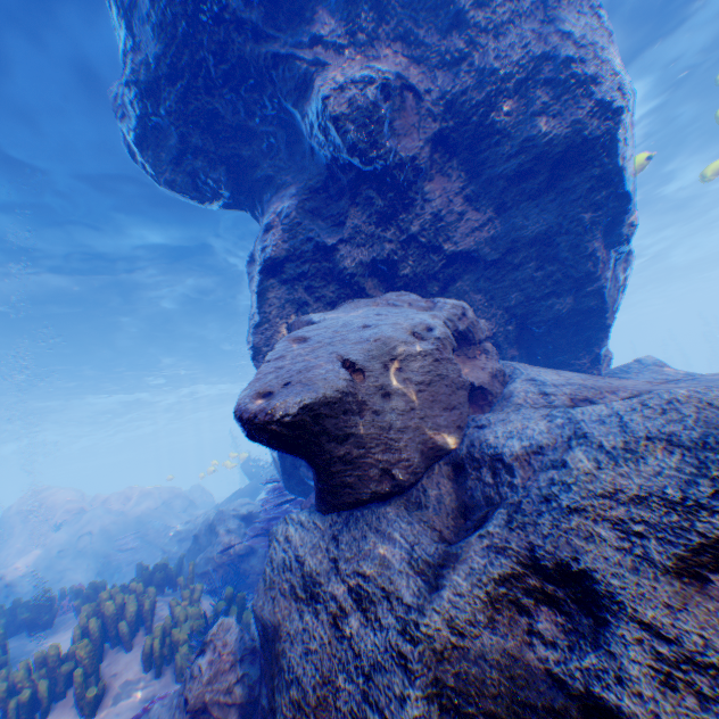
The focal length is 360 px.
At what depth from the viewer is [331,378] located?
2.77 meters

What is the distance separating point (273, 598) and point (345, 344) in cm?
210

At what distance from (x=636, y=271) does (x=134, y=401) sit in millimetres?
50270

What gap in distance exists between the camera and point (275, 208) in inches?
230

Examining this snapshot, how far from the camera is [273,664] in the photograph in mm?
2555

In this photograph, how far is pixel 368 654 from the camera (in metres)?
2.04

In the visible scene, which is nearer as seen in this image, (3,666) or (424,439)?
(424,439)

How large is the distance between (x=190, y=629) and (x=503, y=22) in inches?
382

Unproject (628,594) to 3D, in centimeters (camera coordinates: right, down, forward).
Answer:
(127, 111, 171)

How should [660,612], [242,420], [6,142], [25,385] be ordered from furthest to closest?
1. [25,385]
2. [6,142]
3. [242,420]
4. [660,612]

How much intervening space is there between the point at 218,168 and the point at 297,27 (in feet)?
7.27

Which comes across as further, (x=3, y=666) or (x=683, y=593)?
(x=3, y=666)

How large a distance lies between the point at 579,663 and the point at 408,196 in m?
5.12

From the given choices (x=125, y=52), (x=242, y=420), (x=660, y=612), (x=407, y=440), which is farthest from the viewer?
(x=125, y=52)

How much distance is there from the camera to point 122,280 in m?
15.8

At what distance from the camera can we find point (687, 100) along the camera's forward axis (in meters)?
13.7

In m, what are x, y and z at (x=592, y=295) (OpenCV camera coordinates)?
(3.78, -1.04, 5.89)

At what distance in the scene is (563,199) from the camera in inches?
211

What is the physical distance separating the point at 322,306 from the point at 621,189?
182 inches

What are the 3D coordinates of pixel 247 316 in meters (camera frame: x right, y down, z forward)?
(-7.00, -2.67, 22.77)

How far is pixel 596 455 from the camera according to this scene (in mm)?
2196

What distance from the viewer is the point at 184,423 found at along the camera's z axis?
181ft
